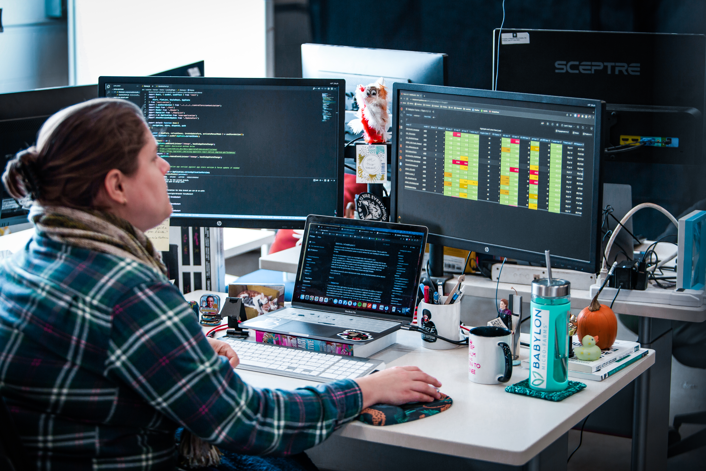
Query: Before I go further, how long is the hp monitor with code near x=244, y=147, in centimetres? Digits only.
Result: 56
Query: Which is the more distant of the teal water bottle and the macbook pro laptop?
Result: macbook pro laptop
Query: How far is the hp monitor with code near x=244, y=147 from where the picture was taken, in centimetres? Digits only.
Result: 235
